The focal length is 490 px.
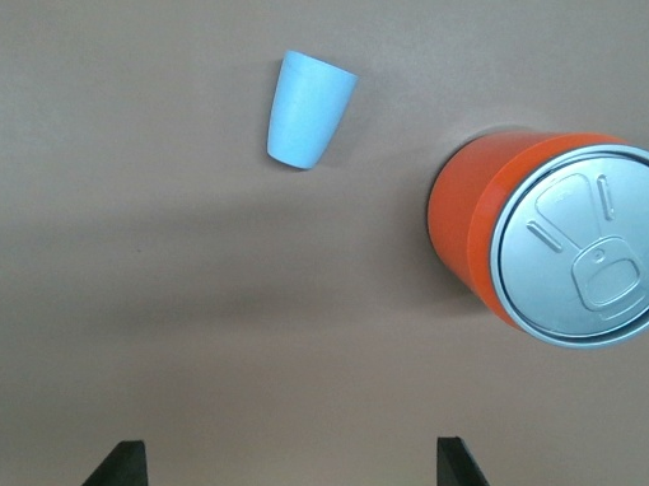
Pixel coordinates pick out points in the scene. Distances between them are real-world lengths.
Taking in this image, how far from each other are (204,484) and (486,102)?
613 mm

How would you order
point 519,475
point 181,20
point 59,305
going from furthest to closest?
point 519,475 → point 59,305 → point 181,20

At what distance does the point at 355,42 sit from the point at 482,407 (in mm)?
479

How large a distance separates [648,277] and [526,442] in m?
0.36

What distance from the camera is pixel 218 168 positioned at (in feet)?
1.87

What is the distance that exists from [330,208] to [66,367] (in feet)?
1.30

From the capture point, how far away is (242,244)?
0.59 meters

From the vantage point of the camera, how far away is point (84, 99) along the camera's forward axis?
1.808 feet

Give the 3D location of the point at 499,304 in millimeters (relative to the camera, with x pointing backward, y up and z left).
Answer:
(-400, -51, -143)

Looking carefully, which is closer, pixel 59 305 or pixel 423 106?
pixel 423 106

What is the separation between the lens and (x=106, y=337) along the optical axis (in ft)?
2.02

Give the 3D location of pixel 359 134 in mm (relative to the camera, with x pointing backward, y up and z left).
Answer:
(-563, 122, -39)

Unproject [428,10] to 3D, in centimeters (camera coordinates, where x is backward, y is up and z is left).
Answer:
(-53.4, 24.7, -11.0)

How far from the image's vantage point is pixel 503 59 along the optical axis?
544mm

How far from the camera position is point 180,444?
65.1 centimetres

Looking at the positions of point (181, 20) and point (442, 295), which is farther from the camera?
point (442, 295)

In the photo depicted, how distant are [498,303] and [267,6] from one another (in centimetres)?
38.5

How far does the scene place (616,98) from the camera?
0.55 meters

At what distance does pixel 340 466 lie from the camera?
66.0 centimetres

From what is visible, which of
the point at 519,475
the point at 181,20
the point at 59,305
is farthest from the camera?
the point at 519,475

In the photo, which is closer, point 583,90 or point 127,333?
point 583,90

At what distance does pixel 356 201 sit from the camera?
58.0cm

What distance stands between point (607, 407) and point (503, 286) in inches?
15.31
